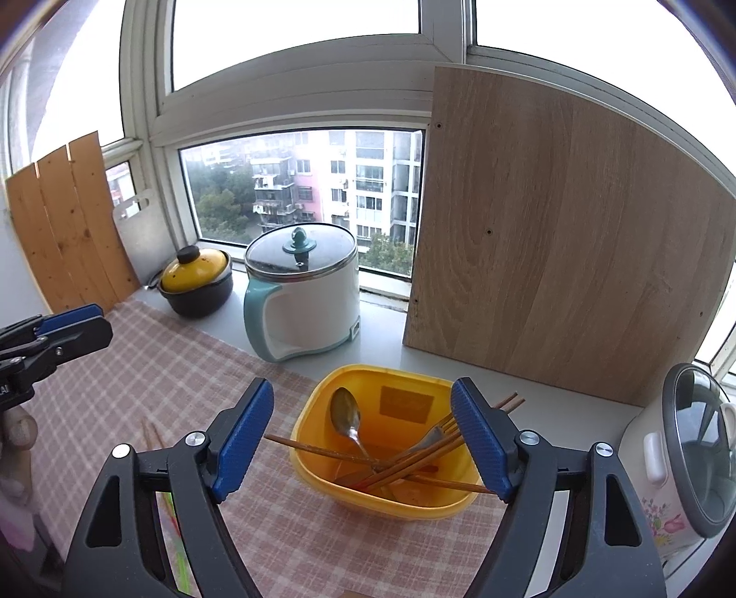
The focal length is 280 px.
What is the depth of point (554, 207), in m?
0.266
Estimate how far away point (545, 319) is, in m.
0.332
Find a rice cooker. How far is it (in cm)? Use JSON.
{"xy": [302, 300], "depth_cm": 36.1}
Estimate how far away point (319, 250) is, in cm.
39.0
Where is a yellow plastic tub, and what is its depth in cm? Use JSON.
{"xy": [399, 405], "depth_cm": 26.1}
